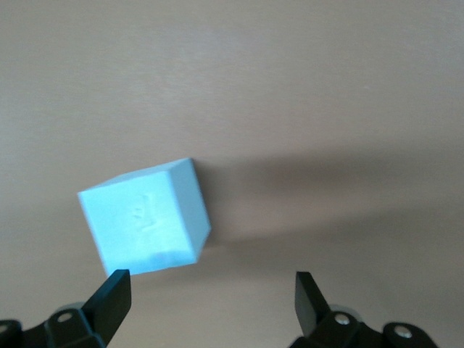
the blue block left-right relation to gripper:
Left.
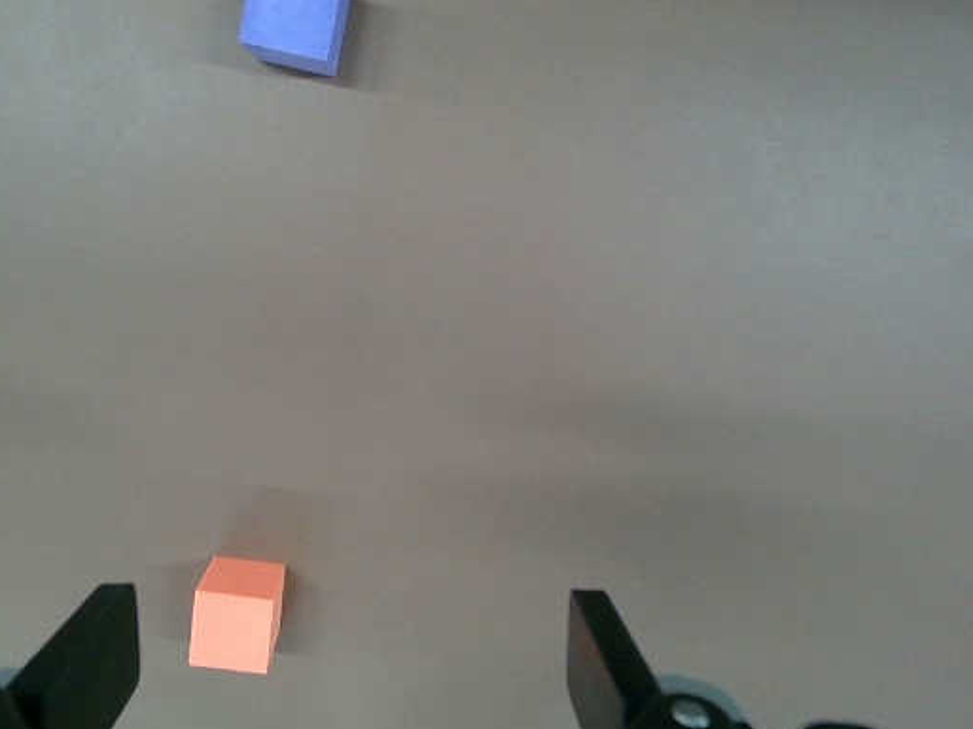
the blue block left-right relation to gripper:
Left.
